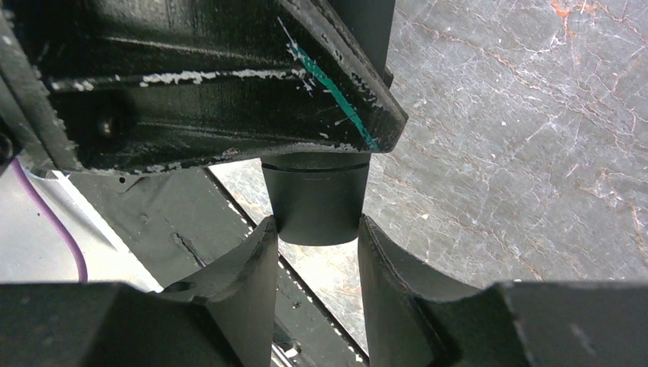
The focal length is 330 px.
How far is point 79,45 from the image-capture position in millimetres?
60

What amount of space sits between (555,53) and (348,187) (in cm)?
22.7

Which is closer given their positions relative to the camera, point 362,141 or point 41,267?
point 362,141

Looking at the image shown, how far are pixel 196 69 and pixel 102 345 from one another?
0.053 metres

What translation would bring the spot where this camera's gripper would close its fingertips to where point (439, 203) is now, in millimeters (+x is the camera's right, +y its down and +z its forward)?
(101, -1, 130)

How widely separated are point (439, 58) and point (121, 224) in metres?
0.326

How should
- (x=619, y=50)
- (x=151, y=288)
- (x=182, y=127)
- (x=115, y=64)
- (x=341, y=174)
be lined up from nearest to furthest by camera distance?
(x=115, y=64)
(x=182, y=127)
(x=341, y=174)
(x=619, y=50)
(x=151, y=288)

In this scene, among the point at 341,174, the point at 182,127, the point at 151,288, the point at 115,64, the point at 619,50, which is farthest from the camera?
the point at 151,288

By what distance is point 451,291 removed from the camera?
6.8 cm

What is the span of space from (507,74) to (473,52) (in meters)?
0.032

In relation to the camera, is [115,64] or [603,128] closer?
[115,64]

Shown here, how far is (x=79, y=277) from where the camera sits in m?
0.322

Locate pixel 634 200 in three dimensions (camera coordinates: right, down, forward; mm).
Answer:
(246, 13, 258)

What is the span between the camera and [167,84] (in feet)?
0.216

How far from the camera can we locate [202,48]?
68 mm

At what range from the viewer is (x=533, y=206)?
0.269m

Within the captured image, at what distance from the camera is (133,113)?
0.078m

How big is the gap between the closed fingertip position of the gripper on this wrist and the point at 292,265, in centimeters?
17.1

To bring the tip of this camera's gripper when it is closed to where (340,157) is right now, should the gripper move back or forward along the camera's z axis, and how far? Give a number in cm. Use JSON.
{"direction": "back", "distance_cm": 3.0}

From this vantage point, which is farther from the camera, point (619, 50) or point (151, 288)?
point (151, 288)

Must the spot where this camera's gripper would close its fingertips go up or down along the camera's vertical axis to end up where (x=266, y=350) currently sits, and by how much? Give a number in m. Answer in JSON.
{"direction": "down", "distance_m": 0.033}

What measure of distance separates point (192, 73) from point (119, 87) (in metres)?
0.014

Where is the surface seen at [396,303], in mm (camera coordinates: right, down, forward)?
(15, 24, 66)

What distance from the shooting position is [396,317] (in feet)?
0.218

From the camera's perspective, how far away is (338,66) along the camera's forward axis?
0.241ft

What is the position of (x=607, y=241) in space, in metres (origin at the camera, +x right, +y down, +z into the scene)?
(0.232, 0.046, 0.266)

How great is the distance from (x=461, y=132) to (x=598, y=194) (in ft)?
0.388
